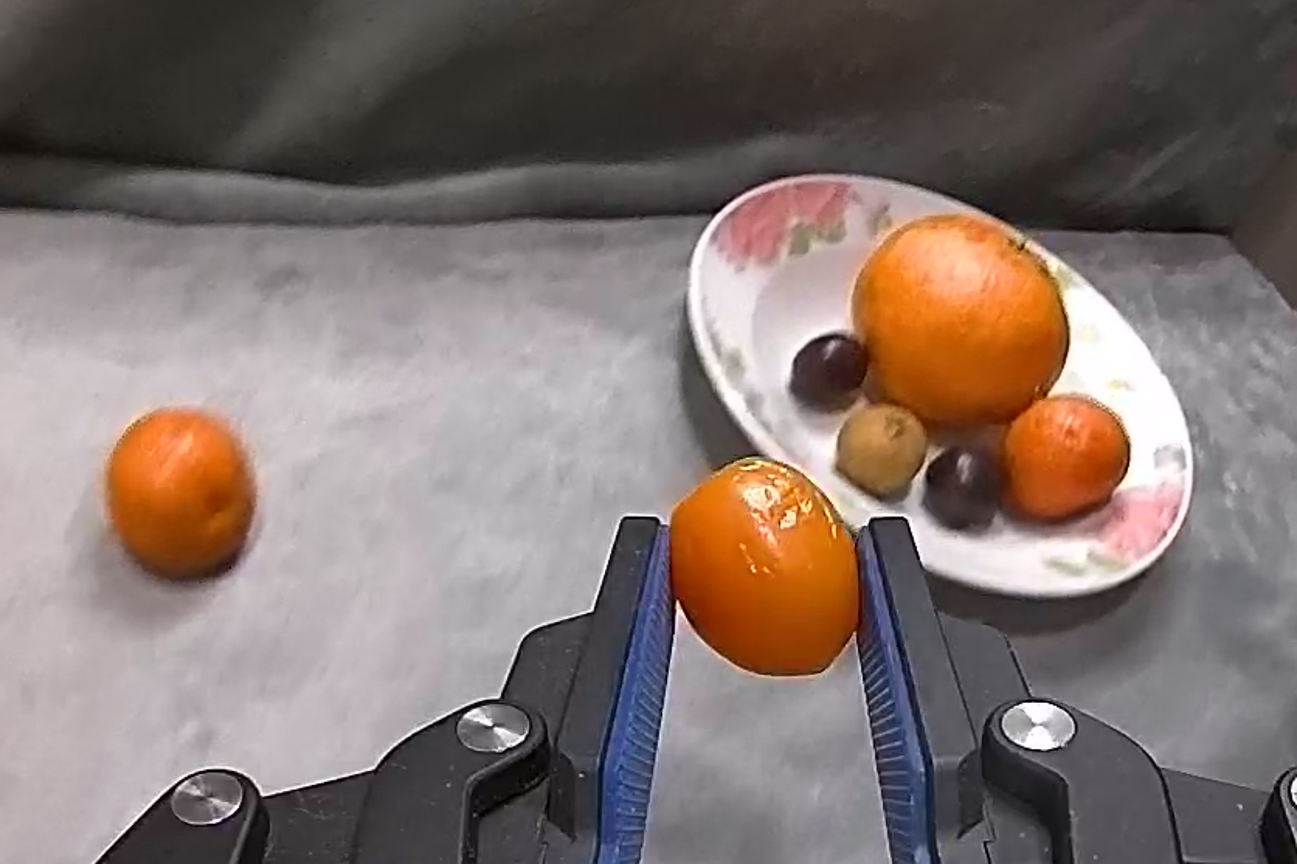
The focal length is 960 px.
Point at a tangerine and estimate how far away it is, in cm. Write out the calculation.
Position in the image: (767, 565)
Edges: (766, 459), (766, 675)
Size in the image = 675 − 459 = 216 px
Real size ≈ 2.7 cm
Depth = focal length × real size / size in the image = 960 × 2.7 / 216 = 12.0 cm
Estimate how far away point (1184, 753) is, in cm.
23.4
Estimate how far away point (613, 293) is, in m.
0.307
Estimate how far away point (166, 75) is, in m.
0.249
